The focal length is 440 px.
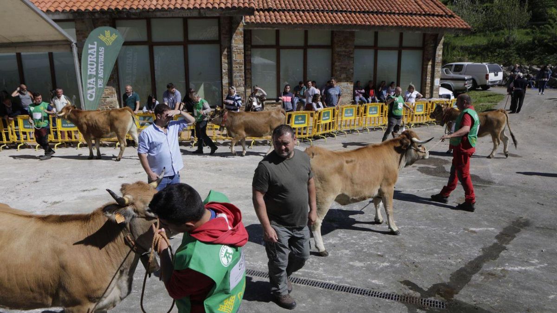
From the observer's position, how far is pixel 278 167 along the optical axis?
14.4ft

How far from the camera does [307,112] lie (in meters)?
14.1

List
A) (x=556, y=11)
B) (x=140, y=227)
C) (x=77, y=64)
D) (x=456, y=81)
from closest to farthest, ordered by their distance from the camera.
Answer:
(x=140, y=227), (x=77, y=64), (x=456, y=81), (x=556, y=11)

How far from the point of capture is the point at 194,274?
7.98 feet

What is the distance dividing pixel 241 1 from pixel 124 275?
13505 mm

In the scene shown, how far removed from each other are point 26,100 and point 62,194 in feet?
23.1

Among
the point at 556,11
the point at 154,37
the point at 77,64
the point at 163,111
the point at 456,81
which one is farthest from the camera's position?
the point at 556,11

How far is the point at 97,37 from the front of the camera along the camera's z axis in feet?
40.3

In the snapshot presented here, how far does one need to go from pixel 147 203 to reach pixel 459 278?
4002mm

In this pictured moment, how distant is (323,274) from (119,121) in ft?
26.7

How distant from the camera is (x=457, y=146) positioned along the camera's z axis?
7.67 m

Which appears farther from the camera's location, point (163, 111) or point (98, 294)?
point (163, 111)

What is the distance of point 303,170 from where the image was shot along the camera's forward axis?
4500 millimetres

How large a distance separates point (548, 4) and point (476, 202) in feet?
162

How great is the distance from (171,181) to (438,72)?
1704 cm

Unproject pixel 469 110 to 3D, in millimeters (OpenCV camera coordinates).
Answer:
(3346, -815, 7652)

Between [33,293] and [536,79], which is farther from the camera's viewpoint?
[536,79]

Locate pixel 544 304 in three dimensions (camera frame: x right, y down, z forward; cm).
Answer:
(292, 163, 477)

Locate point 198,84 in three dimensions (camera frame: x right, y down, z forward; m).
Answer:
(-3.07, -2.77, 16.80)

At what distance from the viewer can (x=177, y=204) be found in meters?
2.50

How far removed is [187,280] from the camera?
2.46 meters

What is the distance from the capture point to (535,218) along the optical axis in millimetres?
7418

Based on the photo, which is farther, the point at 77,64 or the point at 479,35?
the point at 479,35
